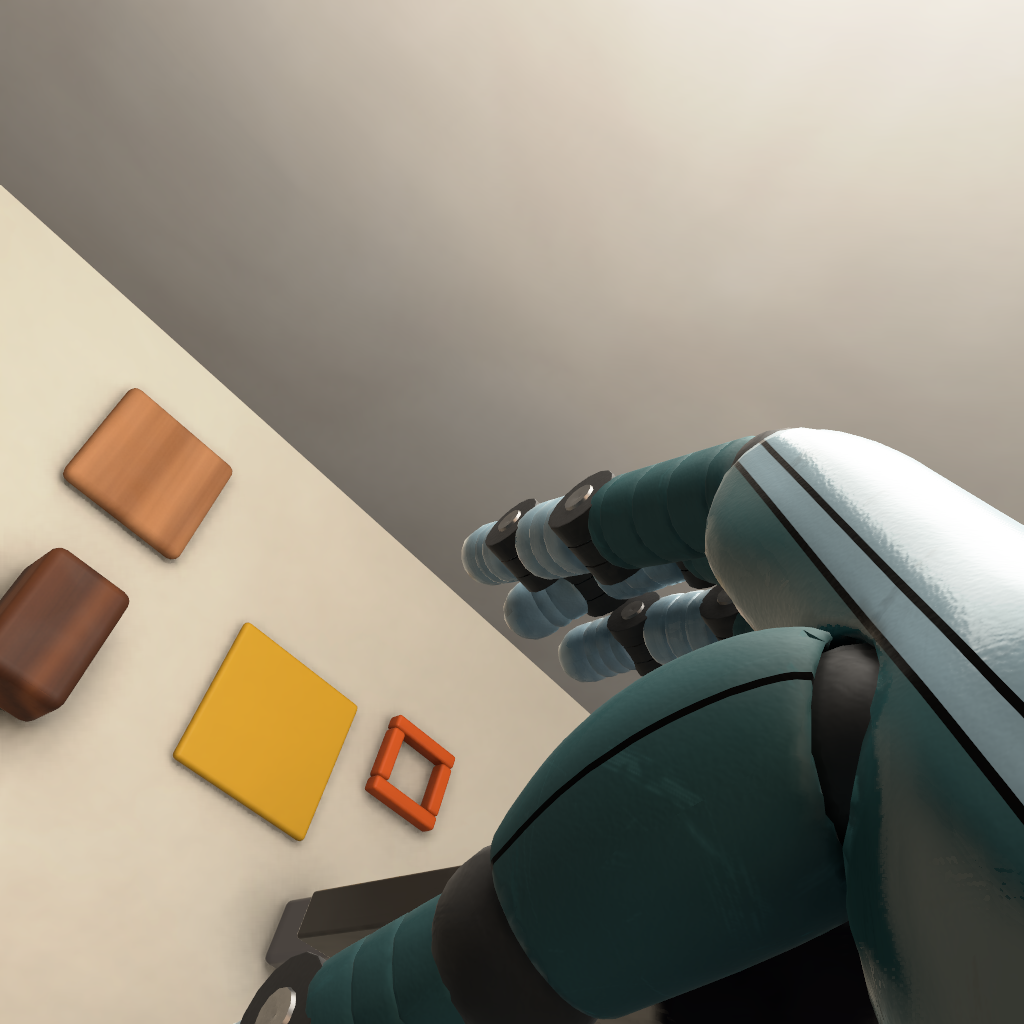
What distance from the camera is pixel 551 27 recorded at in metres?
0.796

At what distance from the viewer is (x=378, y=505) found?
49.56 inches

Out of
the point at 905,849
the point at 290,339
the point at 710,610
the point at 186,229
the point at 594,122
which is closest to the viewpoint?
the point at 905,849

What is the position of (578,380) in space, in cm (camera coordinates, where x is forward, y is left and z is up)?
(104.1, -7.1, 14.0)

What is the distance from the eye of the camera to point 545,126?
33.67 inches

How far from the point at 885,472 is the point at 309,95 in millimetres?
899

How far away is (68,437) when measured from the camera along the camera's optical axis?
693 millimetres

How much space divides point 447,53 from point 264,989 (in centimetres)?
84.7

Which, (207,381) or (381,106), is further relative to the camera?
(381,106)

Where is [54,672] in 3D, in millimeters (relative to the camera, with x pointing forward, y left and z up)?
(579, 271, -95)

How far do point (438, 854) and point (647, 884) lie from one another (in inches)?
30.64

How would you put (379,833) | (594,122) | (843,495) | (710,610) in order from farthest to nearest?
1. (594,122)
2. (379,833)
3. (710,610)
4. (843,495)

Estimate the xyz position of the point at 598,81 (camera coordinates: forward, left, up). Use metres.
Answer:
(0.817, -0.072, 0.360)

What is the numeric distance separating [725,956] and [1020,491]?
1.057m

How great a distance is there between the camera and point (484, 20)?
2.640ft

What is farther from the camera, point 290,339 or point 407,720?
point 290,339

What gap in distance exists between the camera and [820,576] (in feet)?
0.297

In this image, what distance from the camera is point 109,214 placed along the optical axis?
1.035m

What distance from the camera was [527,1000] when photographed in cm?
8.7

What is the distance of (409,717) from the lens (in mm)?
840

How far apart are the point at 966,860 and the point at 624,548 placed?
85 millimetres

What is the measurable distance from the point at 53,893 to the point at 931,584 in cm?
63.1

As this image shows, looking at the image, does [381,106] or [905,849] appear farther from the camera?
[381,106]
